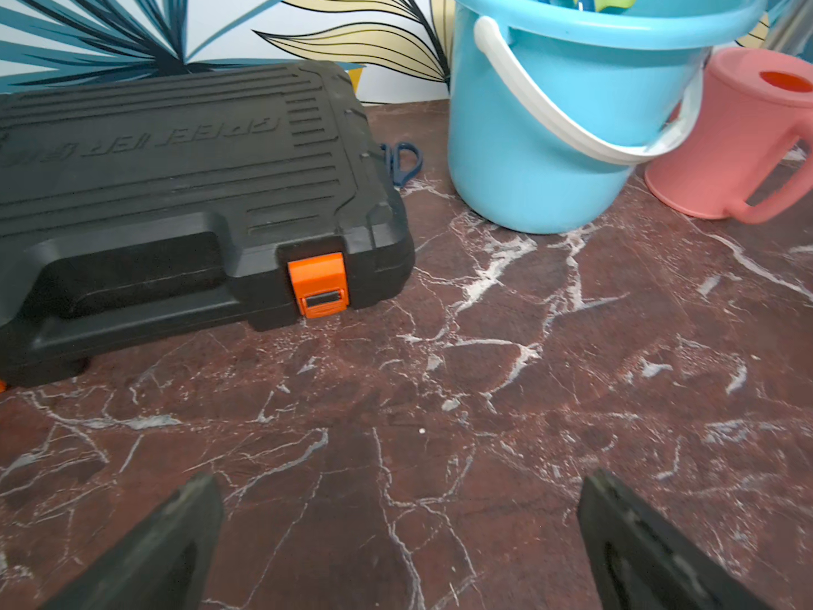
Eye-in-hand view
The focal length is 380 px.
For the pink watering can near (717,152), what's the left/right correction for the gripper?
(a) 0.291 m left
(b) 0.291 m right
b
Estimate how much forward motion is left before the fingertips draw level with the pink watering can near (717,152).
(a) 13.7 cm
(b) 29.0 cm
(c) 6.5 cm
b
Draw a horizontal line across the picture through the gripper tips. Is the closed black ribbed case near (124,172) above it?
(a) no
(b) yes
b
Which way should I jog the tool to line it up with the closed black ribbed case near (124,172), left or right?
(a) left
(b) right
a
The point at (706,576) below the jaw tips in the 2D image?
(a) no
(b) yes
b
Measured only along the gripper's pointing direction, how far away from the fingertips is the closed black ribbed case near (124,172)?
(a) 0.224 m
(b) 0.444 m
a
